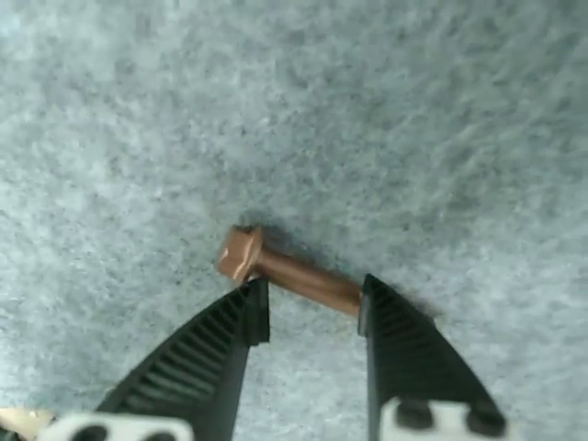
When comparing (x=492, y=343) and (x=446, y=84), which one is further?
(x=492, y=343)

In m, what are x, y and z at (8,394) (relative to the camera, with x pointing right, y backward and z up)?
(-0.126, -0.183, -0.077)

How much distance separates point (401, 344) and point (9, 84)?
0.401ft

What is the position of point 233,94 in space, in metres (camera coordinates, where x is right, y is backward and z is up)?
(-0.015, -0.108, 0.033)

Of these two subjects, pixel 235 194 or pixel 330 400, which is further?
pixel 330 400

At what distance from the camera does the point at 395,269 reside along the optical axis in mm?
131

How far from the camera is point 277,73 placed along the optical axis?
0.342 ft

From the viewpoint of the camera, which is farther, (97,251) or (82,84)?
(97,251)

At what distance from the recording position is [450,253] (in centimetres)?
12.6

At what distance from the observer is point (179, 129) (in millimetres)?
114

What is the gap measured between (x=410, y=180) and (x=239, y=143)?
4.9 cm

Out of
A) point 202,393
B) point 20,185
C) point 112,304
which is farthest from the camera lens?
point 112,304

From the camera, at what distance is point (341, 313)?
0.14 meters

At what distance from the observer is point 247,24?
0.326 feet

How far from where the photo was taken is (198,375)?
9.0 centimetres

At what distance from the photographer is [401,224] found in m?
0.12

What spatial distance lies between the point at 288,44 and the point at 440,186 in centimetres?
5.6

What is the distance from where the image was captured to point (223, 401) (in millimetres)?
89

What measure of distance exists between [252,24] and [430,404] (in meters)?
0.09

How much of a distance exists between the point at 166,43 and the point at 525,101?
0.295ft

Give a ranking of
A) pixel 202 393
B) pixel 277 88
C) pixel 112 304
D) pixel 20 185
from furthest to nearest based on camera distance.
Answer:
pixel 112 304
pixel 20 185
pixel 277 88
pixel 202 393

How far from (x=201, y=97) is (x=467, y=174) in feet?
0.24

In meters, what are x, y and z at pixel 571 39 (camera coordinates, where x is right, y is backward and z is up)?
(0.064, -0.095, 0.042)
